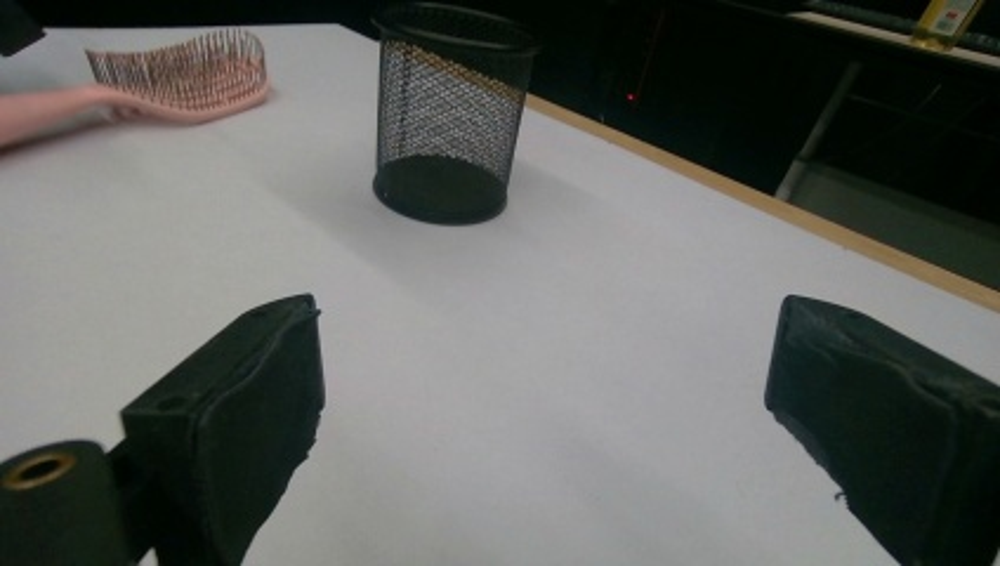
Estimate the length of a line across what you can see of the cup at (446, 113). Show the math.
Actual size ≈ 7.6 cm
Edges: (378, 113), (522, 113)
Size in pixels = 522 − 378 = 144 px
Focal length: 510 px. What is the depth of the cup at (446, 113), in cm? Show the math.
Distance = focal length × actual size / size in pixels = 510 × 7.6 / 144 = 26.9 cm
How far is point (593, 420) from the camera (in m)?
0.195
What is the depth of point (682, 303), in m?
0.269
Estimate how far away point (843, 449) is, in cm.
7.5
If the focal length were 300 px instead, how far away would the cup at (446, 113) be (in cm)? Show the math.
Distance = focal length × actual size / size in pixels = 300 × 7.6 / 144 = 15.8 cm
